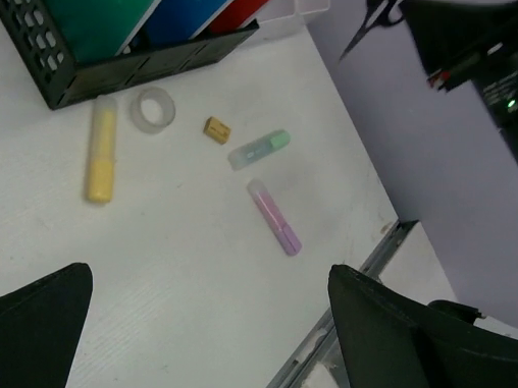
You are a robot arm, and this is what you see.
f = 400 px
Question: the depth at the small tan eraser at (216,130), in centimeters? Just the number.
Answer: 50.8

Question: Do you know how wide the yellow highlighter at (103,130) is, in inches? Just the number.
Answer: 1.0

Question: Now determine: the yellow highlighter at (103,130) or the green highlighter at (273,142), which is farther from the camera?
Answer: green highlighter

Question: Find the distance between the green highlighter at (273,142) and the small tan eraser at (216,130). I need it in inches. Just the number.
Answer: 3.8

